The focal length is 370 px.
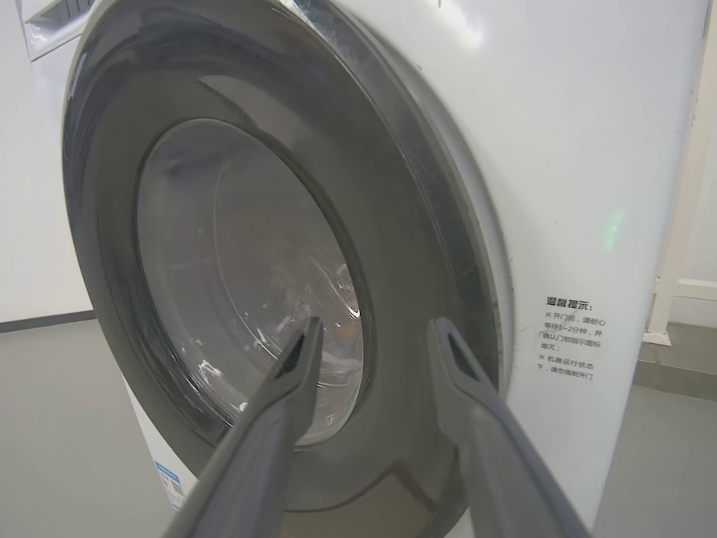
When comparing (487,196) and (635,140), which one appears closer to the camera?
(635,140)

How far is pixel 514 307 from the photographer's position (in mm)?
205

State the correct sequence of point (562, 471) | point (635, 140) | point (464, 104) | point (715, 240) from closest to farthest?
point (635, 140)
point (464, 104)
point (562, 471)
point (715, 240)

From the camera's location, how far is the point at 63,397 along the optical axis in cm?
94.6

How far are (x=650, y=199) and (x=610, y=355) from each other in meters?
0.080

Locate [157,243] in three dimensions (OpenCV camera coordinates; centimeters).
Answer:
(-20.7, -2.6, 37.7)

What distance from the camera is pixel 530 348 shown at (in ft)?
0.675

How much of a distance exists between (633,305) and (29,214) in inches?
67.32

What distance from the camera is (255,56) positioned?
0.633 ft

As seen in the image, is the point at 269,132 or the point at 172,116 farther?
the point at 172,116

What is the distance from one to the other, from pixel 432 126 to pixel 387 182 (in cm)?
3.2

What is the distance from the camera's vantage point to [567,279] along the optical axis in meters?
0.185

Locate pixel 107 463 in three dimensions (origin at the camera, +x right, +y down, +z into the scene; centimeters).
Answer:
(-51.2, 39.7, 73.6)

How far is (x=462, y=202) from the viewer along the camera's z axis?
163mm

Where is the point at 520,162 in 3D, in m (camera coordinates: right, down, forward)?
(0.081, -0.053, 0.181)

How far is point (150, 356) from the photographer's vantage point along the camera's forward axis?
408 millimetres

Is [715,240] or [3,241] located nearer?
[715,240]

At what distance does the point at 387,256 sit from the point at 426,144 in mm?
58

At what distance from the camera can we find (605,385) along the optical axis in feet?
0.626

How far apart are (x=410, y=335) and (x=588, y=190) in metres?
0.111

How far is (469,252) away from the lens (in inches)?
6.54

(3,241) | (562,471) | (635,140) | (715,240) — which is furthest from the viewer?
(3,241)

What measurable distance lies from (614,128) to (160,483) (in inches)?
33.59
